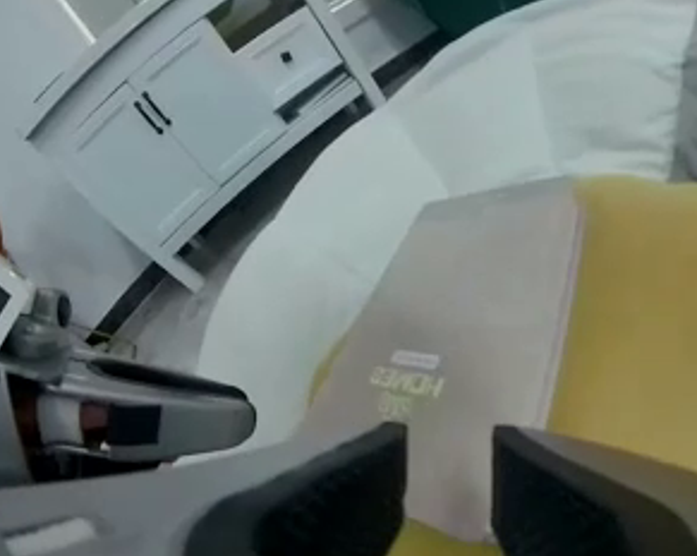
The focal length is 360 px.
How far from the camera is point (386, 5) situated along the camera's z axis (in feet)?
4.611

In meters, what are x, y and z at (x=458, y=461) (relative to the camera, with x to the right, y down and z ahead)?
(0.054, 0.099, 0.176)

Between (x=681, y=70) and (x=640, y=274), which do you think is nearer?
(x=640, y=274)

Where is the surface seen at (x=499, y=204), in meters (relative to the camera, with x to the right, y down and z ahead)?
(0.123, -0.061, 0.279)

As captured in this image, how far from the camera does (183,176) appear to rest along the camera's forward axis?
113.2 cm

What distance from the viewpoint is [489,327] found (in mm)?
216

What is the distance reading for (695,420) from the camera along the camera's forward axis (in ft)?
0.386

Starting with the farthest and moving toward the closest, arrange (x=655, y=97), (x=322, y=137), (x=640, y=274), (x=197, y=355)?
(x=322, y=137)
(x=197, y=355)
(x=655, y=97)
(x=640, y=274)

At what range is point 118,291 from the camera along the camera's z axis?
1.719 m

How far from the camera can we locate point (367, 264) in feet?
1.412

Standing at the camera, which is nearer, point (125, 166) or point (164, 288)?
point (125, 166)

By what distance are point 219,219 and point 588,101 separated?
1.469m

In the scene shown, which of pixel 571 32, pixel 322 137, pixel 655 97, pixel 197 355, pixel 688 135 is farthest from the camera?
pixel 322 137

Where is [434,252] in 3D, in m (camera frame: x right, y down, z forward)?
(0.071, -0.021, 0.298)

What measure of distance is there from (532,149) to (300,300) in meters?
0.325

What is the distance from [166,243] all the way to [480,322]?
1.215 m

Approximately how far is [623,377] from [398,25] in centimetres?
178.8

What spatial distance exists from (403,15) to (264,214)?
1.106 metres

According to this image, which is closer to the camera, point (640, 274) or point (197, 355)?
point (640, 274)

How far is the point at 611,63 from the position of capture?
296 mm

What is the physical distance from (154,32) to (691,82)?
1.229m

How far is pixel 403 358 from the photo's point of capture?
0.248m

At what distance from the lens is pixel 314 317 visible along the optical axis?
0.413m
